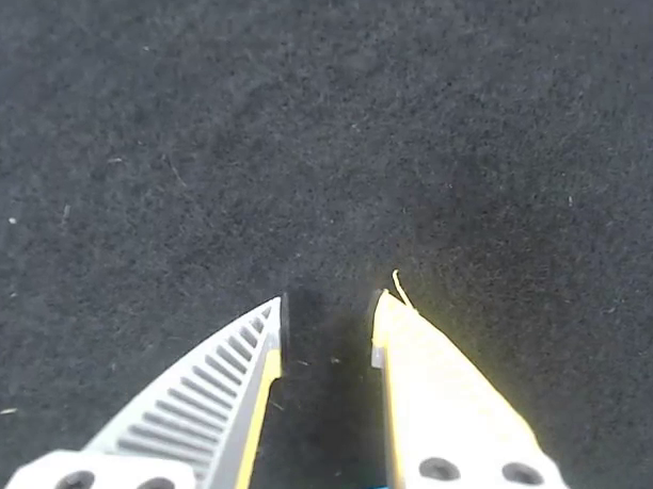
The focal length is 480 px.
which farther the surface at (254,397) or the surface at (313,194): the surface at (313,194)
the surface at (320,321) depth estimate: 13.2 centimetres
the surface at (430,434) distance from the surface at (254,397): 3.5 centimetres
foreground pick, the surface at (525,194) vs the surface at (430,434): the surface at (430,434)
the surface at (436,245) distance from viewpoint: 13.7 centimetres
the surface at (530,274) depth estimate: 14.4 centimetres
